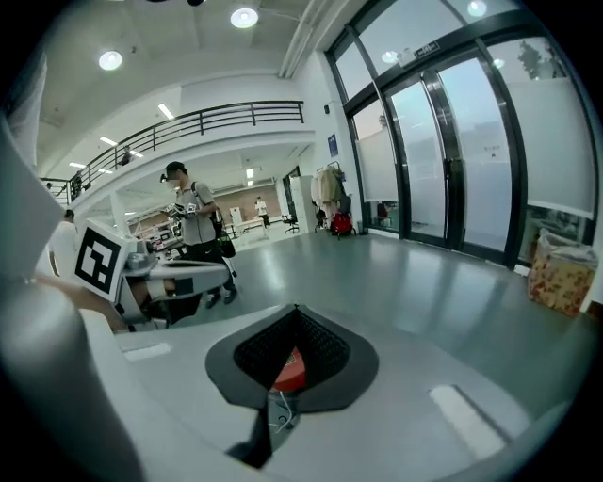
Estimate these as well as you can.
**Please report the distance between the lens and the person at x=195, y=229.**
roughly 44.0 in

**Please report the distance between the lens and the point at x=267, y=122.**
roughly 112.4 in

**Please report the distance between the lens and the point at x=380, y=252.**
roughly 71.3 in

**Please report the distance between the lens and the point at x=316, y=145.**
roughly 123.0 in

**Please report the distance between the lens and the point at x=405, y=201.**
roughly 72.6 in

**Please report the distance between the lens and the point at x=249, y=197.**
roughly 211.5 in

